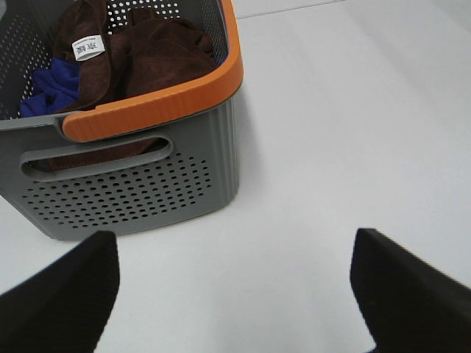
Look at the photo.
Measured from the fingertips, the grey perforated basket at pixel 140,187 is 238mm away.
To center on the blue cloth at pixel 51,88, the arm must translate left.
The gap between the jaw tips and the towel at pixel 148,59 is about 367mm.
